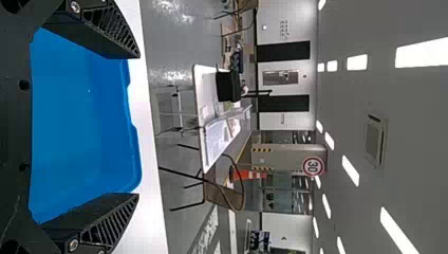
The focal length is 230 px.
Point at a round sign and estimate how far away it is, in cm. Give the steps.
Position in the image: (313, 166)
Opposite edges: (302, 166), (323, 166)
Span in the image = 323 - 302 = 21 px
Real span ≈ 44.8 cm
Depth = focal length * real span / span in the image = 230 * 44.8 / 21 = 490.7 cm
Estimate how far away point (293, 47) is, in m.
8.380
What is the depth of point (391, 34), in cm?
339.8
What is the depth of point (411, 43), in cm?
290.1
